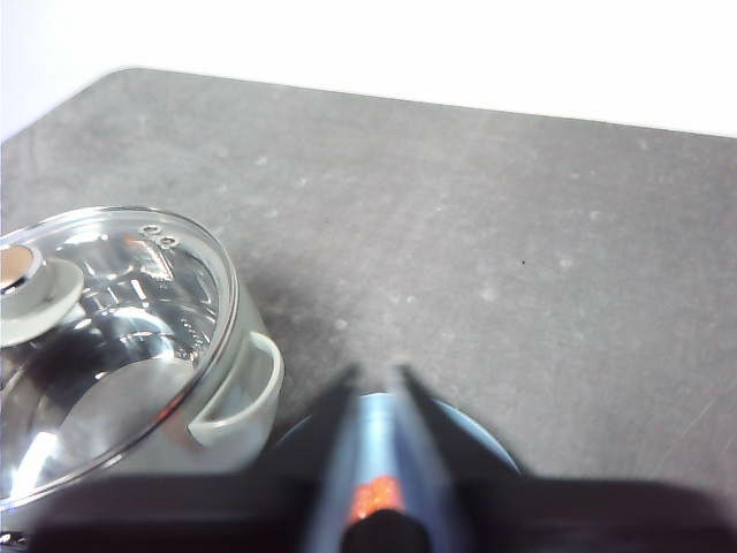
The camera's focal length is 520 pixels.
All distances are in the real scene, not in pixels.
point (229, 115) ↔ point (707, 271) distance:
25.6in
true distance point (705, 236) to point (401, 472):
21.2in
point (53, 145) distance from viewpoint:
30.2in
distance from camera to point (567, 407):
16.2in
farther object (point (705, 236) | point (401, 472)):
point (705, 236)
point-to-point distance point (53, 145)–point (470, 381):
27.7in
depth to point (229, 115):
30.8in
point (470, 381) depth (from camera):
17.2in
